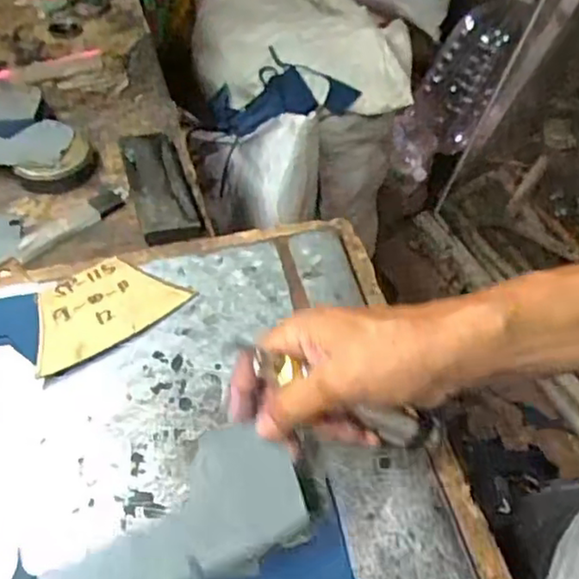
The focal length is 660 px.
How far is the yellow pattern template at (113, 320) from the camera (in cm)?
50.3
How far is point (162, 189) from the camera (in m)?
0.62
